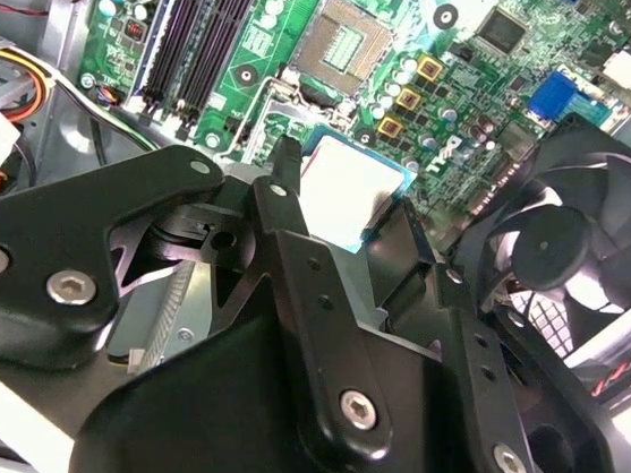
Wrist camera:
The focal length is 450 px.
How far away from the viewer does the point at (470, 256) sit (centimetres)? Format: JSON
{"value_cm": 22.6}
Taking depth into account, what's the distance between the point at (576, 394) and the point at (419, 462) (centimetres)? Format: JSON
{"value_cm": 5.3}
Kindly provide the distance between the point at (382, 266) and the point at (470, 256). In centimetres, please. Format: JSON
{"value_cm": 10.4}
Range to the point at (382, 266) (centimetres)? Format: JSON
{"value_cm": 13.9}
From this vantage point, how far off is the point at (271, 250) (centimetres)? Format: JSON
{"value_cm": 9.1}
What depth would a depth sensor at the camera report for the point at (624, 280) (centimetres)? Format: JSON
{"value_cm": 15.0}
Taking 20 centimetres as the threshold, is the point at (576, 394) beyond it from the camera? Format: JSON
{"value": false}
